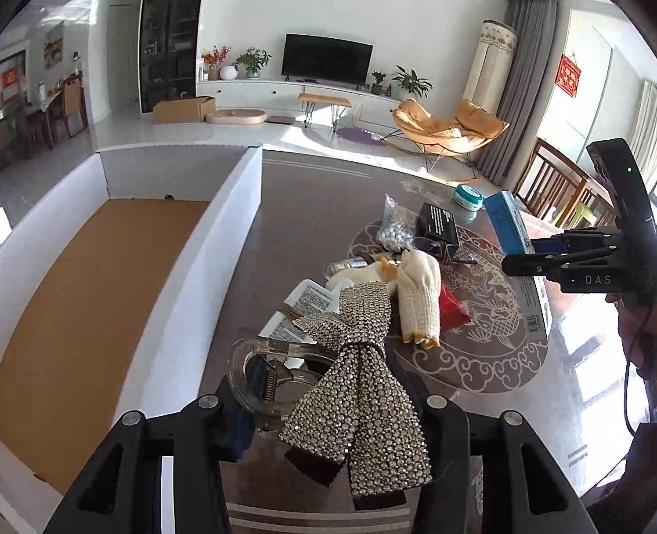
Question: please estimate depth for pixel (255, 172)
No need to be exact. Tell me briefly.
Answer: 33 centimetres.

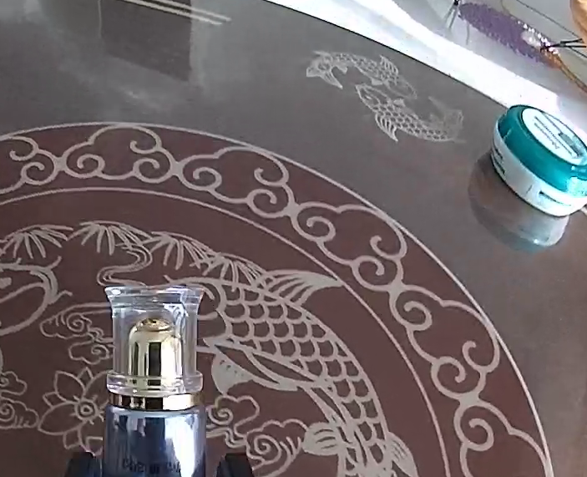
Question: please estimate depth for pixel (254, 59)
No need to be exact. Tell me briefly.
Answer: 33 centimetres.

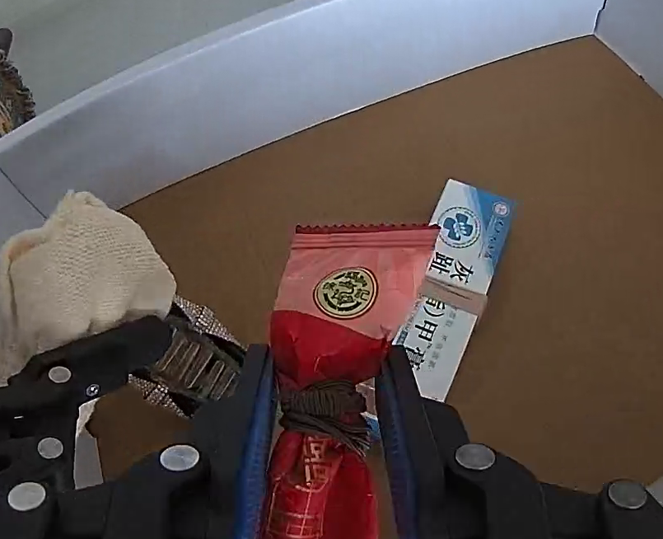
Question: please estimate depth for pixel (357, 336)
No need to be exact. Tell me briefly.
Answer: 12 centimetres.

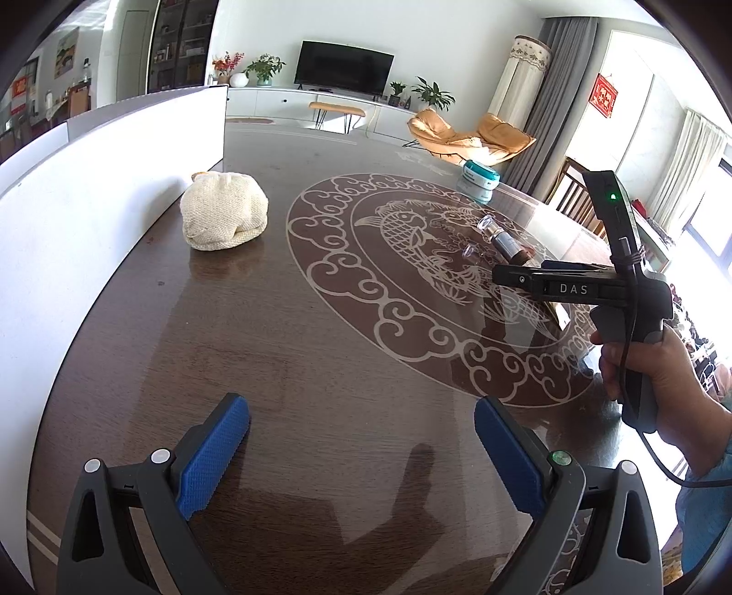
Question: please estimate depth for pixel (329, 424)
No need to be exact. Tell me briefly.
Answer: 12 centimetres.

